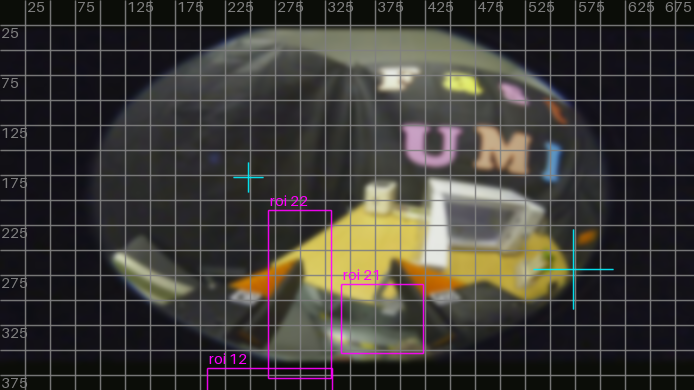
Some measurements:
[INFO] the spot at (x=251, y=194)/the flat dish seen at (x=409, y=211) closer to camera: The spot at (x=251, y=194)
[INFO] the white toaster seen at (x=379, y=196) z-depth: 79.0 centimeters
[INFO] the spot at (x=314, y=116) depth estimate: 80.6 centimeters
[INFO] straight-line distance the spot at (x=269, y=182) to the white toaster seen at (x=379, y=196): 50.5 centimeters
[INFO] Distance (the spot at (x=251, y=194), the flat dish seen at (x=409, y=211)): 75.9 centimeters
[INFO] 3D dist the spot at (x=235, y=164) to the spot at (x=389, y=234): 69.0 centimeters
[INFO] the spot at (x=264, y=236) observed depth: 73.1 centimeters
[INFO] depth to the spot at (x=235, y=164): 56.6 centimeters
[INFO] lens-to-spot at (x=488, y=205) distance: 41.1 centimeters
